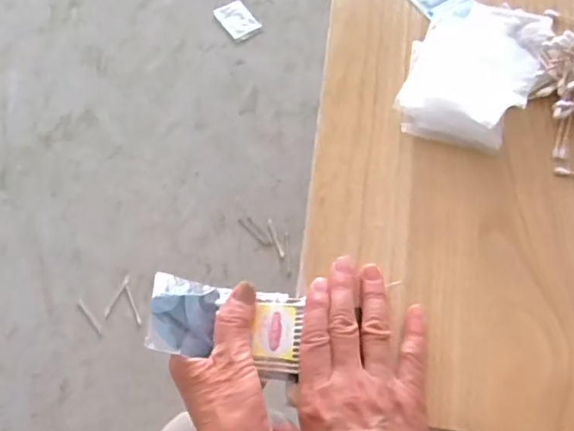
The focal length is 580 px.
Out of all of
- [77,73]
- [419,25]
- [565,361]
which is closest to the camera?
[565,361]

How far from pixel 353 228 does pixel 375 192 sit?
3.8cm

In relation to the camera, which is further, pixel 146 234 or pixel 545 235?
pixel 146 234

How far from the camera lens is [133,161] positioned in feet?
3.47

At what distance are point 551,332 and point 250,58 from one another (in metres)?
0.88

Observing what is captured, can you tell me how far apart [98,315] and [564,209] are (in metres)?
0.72

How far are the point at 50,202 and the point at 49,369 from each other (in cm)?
30.1

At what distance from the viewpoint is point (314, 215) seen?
1.534 feet

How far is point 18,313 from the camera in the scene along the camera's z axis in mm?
931

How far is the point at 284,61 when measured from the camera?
1157mm

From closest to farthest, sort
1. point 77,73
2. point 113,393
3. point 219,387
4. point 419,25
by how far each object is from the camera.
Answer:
1. point 219,387
2. point 419,25
3. point 113,393
4. point 77,73

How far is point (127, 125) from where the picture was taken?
1091 millimetres

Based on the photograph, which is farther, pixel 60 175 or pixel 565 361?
pixel 60 175

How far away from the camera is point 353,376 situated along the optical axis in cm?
38.8

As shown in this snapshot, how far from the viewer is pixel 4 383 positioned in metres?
0.88

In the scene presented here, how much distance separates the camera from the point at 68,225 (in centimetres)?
99.7

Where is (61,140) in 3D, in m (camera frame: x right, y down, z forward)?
(-0.429, -0.143, 1.079)

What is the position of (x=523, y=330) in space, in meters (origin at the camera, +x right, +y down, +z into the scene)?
(0.171, 0.083, 0.432)

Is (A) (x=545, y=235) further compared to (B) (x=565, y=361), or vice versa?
(A) (x=545, y=235)

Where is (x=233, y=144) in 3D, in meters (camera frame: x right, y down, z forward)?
(-0.100, -0.132, 1.073)

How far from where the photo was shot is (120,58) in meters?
1.17

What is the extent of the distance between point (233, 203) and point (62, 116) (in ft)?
1.26

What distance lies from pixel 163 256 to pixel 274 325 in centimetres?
61.0
